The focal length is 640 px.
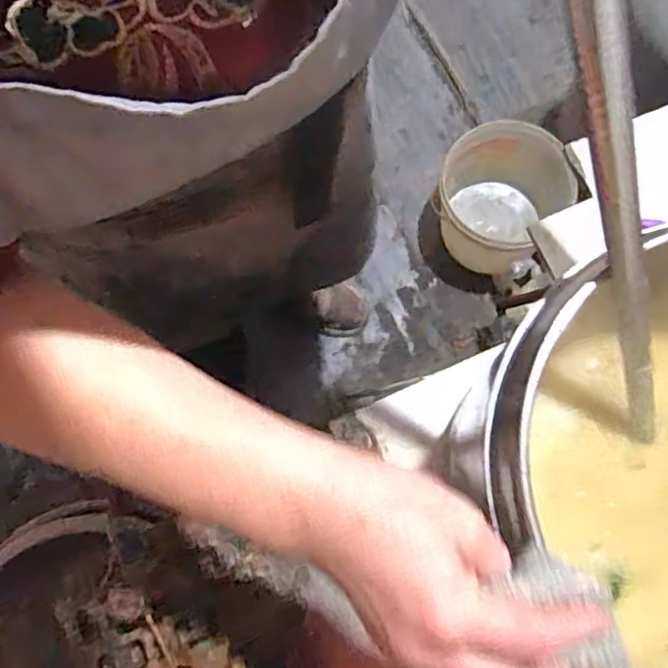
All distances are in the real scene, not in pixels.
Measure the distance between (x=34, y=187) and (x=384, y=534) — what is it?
188 mm

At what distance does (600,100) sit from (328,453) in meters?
0.186

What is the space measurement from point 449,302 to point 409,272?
0.319 ft

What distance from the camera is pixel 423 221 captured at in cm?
123.8

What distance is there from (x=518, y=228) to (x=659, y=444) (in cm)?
88.8

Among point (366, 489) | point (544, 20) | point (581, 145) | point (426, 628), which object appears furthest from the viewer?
point (544, 20)

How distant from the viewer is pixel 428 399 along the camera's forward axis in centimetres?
54.9

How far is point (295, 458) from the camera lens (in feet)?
0.930

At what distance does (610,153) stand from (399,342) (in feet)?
3.056

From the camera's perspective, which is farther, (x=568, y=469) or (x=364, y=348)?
(x=364, y=348)

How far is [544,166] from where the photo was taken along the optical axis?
3.773ft

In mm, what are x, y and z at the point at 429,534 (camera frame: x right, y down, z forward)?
(39, 81, 257)

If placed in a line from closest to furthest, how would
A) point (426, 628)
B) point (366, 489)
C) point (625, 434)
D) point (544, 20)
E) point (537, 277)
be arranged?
point (426, 628), point (366, 489), point (625, 434), point (537, 277), point (544, 20)

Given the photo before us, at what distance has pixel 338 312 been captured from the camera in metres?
1.204

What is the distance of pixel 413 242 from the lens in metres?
1.237

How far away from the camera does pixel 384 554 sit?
0.831ft

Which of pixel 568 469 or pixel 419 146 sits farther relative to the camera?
pixel 419 146

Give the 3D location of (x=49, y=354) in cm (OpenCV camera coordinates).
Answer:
(-12.7, 0.9, 29.2)

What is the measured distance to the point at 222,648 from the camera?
463 millimetres

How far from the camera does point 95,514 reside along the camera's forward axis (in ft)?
2.033

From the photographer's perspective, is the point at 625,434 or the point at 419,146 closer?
the point at 625,434

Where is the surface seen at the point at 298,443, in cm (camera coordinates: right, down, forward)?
(-1.5, 4.9, 28.6)

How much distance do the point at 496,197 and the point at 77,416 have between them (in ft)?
3.553
